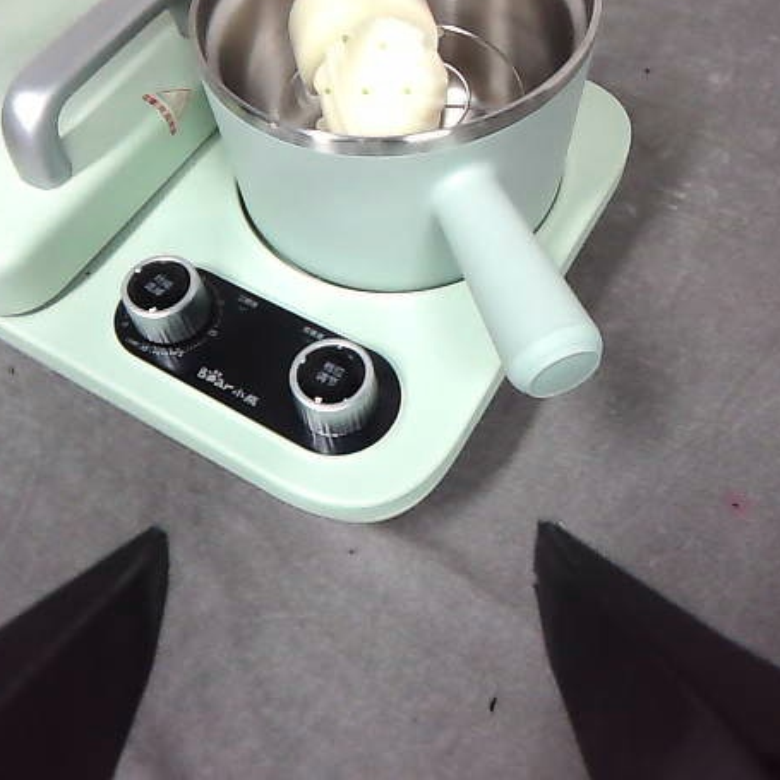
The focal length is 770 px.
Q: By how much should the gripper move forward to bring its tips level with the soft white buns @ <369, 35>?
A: 0.226 m.
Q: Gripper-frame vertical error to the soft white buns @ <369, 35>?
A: 0.083 m up.
